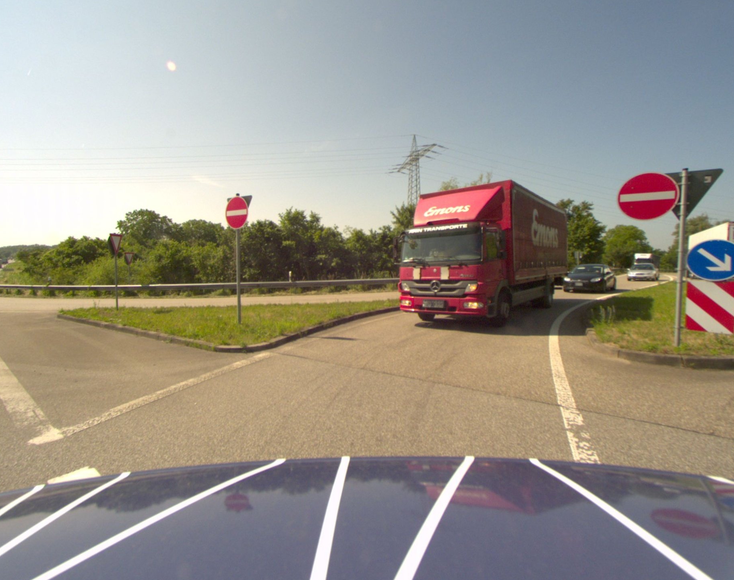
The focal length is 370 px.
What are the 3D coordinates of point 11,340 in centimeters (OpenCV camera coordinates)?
(-859, 122, 841)

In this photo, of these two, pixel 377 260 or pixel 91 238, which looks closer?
pixel 377 260

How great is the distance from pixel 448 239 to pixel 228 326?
19.1ft

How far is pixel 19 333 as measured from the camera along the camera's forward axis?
9.42m

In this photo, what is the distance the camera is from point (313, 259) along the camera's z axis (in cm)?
2820

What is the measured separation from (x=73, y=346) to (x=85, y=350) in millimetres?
614

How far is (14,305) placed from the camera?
17125 mm

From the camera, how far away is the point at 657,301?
46.9 feet

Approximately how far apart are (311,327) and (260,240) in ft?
61.4

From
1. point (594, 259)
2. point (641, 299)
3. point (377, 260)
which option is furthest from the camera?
point (594, 259)

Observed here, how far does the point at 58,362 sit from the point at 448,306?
26.0 ft

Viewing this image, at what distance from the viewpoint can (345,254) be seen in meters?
28.9

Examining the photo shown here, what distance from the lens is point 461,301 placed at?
8545 mm

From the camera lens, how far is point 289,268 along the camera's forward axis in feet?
95.9

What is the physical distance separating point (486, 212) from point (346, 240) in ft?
62.7

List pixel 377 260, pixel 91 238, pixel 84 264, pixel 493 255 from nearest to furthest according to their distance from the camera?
pixel 493 255 < pixel 377 260 < pixel 84 264 < pixel 91 238

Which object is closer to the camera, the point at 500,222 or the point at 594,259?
the point at 500,222

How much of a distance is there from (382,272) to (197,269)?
15.7 meters

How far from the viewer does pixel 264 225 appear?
26902 millimetres

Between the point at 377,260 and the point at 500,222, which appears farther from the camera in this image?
the point at 377,260

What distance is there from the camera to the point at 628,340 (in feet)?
24.1

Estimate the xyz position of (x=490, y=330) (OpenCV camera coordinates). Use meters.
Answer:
(3.08, 1.00, 9.48)

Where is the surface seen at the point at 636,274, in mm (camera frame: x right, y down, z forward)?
(21041, -1309, 30080)
